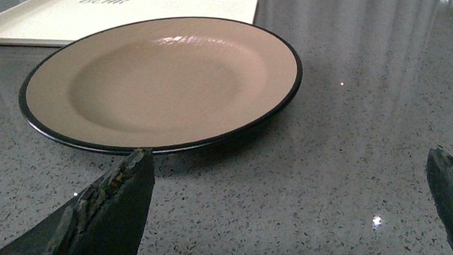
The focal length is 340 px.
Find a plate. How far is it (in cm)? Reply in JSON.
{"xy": [168, 84], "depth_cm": 31.3}
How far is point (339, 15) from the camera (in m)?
0.543
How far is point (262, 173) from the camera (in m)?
0.242
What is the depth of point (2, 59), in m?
0.402
